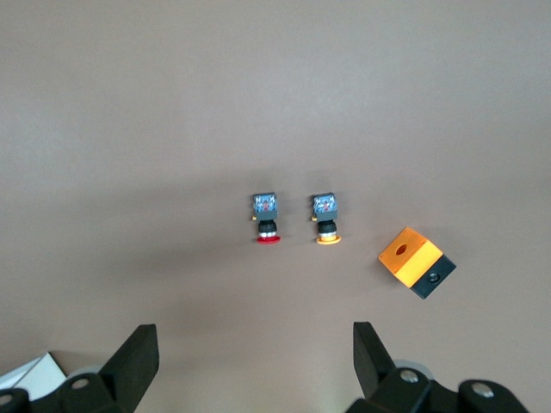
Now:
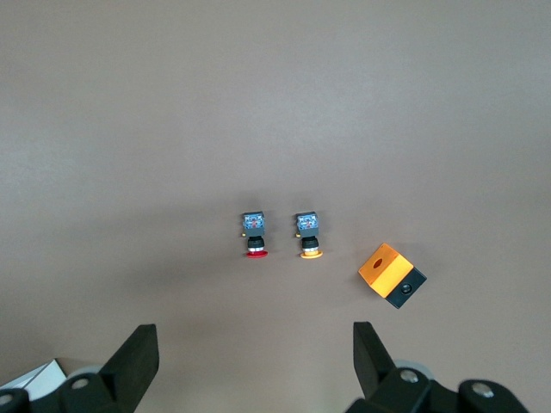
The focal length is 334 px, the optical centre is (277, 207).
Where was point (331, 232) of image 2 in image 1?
[350, 215]
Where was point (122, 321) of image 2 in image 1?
[121, 312]
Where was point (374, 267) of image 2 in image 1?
[398, 253]
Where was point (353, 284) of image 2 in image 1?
[373, 271]
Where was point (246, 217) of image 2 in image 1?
[257, 198]
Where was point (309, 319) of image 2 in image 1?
[324, 309]
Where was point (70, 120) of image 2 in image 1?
[54, 87]
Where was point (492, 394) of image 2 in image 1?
on the gripper
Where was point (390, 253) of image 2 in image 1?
[416, 238]
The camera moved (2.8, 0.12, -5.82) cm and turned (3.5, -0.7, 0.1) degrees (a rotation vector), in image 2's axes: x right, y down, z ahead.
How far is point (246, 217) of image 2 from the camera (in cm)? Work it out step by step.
In image 1: (257, 198)
Lens distortion: small
Corrected for the turn = (257, 198) rotated by (-3.5, 0.7, -0.1) degrees = (261, 218)
Disparity in x = 261 - 246 = 15 px
Pixels from centre = 261 - 277 = -16 px
Depth = (focal length × move right - pixels from centre × move ahead) / disparity = (334 × 2.8 - (-16) × (-5.82)) / 15 = (935.2 - 93.12) / 15 = 842.08 / 15 = 56.1 cm
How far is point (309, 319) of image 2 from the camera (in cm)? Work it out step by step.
In image 1: (324, 309)
Lens distortion: small
Corrected for the turn = (324, 309) rotated by (-3.5, 0.7, -0.1) degrees = (329, 332)
Disparity in x = 329 - 309 = 20 px
Pixels from centre = 329 - 277 = 52 px
Depth = (focal length × move right - pixels from centre × move ahead) / disparity = (334 × 2.8 - 52 × (-5.82)) / 20 = (935.2 - (-302.64)) / 20 = 1237.84 / 20 = 61.9 cm
